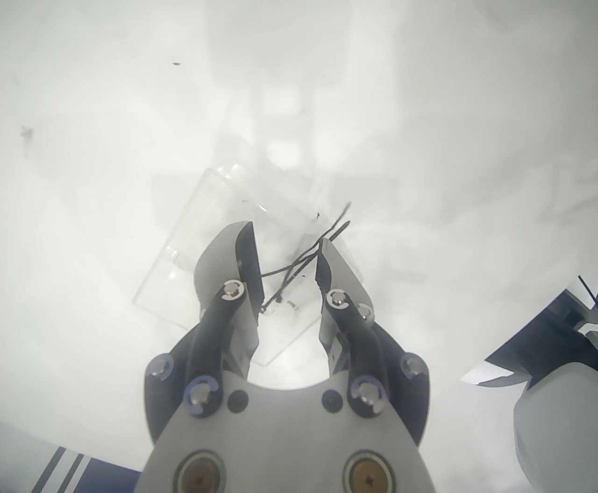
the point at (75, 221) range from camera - 14.9 centimetres
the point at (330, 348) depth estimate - 8.4 centimetres
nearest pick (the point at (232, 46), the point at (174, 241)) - the point at (232, 46)
